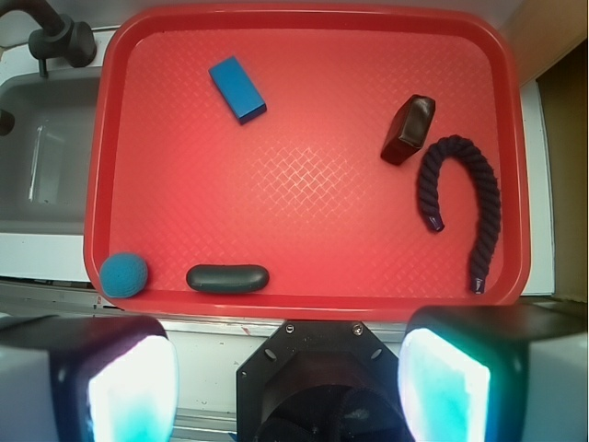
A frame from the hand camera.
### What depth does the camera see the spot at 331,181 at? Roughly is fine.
30 centimetres.

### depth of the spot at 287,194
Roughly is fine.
30 centimetres.

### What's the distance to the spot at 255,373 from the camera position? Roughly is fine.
27 centimetres.

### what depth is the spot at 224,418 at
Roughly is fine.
28 centimetres.

